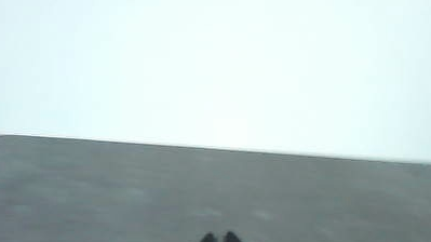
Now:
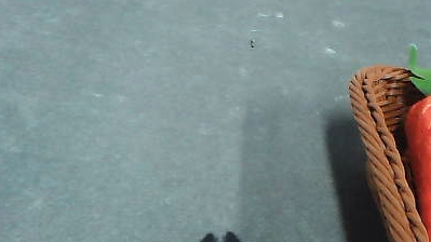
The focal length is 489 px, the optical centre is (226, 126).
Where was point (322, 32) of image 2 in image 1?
[249, 227]
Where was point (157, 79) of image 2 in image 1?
out of view
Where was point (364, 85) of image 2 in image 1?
out of view
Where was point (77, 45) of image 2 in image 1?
out of view
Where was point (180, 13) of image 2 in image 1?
[130, 224]
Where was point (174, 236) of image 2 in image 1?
out of view
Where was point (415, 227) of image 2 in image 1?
out of view
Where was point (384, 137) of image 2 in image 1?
out of view
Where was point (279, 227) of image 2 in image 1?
out of view
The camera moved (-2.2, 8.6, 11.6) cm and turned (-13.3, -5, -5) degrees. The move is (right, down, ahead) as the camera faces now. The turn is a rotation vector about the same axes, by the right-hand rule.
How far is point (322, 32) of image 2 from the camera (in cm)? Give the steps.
Match in image 1: (249, 227)
Lens distortion: small
With the camera's turn undone = (249, 227) rotated by (13.3, 5, 5) degrees = (287, 116)
Parallax in y = 116 - 32 = 84 px
Pixels from centre = 116 - 126 = -10 px
Depth = (focal length × move down - pixels from centre × move ahead) / parallax = (489 × 8.6 - (-10) × 11.6) / 84 = (4205.4 - (-116)) / 84 = 4321.4 / 84 = 51.4 cm
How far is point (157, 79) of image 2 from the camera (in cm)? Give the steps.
Match in image 1: out of view, so can't triangulate
Depth by eye ≈ 40.1 cm
